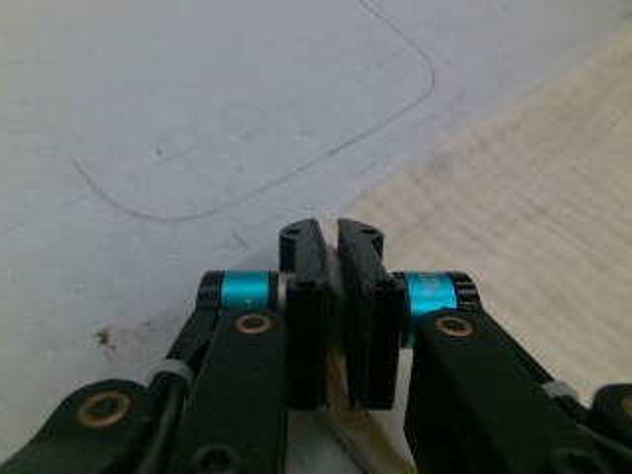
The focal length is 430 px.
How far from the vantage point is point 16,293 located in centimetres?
9.8

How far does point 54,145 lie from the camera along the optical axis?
0.122m

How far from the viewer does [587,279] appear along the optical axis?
0.461ft

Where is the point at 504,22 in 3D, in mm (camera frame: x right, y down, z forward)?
(93, -107, 219)

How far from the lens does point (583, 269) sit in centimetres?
14.3

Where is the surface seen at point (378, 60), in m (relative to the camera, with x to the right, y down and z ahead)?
(0.025, -0.073, 0.180)

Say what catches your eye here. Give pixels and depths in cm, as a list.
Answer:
- cloth (557, 198): 15.8 cm

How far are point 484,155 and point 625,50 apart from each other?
13.4 centimetres

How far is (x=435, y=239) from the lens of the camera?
0.445 feet

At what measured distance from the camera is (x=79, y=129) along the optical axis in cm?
12.8

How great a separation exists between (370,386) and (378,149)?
0.093 m

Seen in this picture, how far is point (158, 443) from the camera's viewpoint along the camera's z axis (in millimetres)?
53

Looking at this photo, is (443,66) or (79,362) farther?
(443,66)

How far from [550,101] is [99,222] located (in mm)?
184

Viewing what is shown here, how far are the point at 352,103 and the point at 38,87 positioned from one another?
10.8cm

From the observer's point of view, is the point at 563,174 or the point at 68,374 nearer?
the point at 68,374

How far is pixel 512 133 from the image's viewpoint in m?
0.173

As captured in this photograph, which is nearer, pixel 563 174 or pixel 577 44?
pixel 563 174
